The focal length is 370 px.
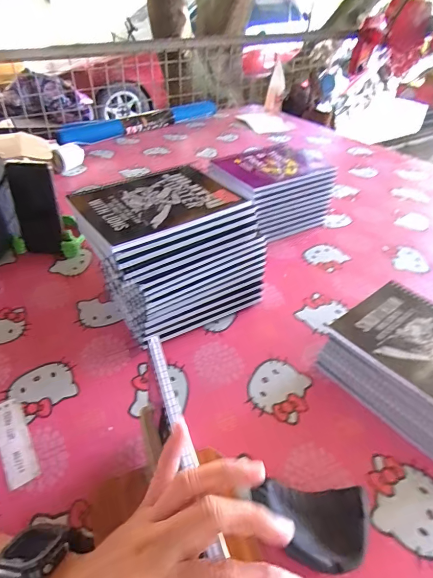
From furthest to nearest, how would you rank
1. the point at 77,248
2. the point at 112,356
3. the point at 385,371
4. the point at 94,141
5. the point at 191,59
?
the point at 191,59
the point at 94,141
the point at 77,248
the point at 112,356
the point at 385,371

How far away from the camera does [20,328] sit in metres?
0.515

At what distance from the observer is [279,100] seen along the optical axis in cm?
152.9

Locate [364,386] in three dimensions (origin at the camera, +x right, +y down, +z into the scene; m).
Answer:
(0.173, 0.114, 0.449)

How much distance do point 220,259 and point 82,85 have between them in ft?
3.862

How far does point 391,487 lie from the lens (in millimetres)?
386

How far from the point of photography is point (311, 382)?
0.476 metres

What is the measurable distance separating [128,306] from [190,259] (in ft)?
0.313

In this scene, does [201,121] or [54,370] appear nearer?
[54,370]

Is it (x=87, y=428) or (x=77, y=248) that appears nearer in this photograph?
(x=87, y=428)

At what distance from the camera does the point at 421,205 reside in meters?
0.863

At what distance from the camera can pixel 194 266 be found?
0.466 metres

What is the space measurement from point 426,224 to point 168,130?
33.29 inches

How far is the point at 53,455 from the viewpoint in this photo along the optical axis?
38.4 centimetres

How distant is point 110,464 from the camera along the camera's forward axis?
38.3 cm

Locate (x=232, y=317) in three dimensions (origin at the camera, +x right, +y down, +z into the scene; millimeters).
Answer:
(23, 42, 551)

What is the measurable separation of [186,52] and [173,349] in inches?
45.76

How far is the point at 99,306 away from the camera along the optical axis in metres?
0.555

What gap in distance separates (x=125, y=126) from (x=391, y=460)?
3.698ft

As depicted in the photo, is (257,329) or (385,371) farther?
(257,329)

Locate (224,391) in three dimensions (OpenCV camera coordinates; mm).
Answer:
(9, 126, 459)

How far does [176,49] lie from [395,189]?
33.93 inches

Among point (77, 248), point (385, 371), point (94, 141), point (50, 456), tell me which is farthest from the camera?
point (94, 141)
